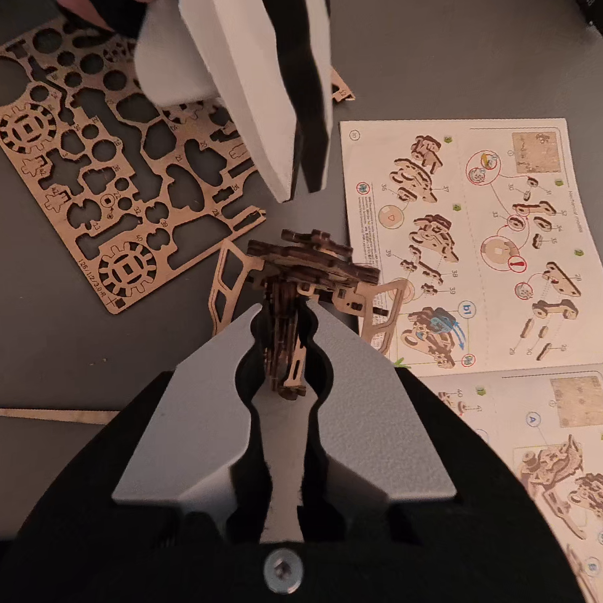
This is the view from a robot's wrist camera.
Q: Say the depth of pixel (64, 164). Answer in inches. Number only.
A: 7.6
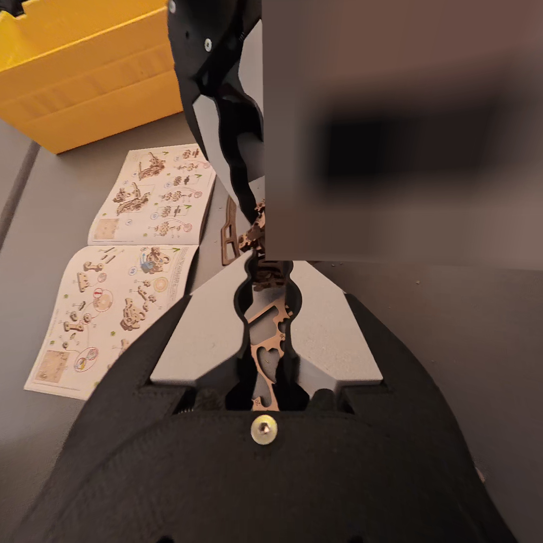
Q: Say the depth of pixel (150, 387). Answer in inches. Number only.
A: 2.5
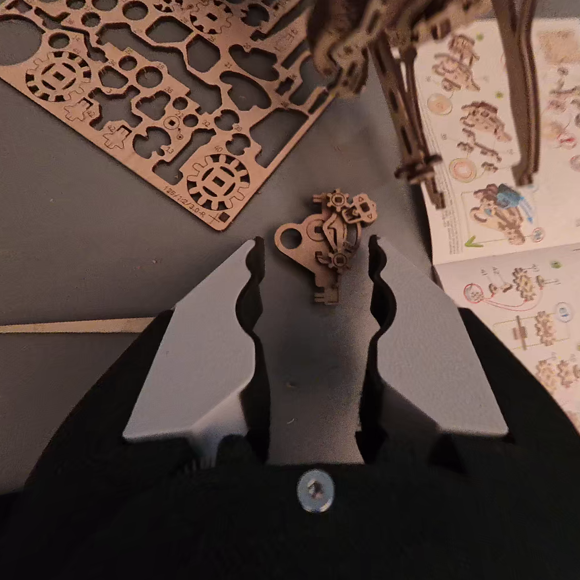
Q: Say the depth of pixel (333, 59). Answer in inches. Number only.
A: 4.4
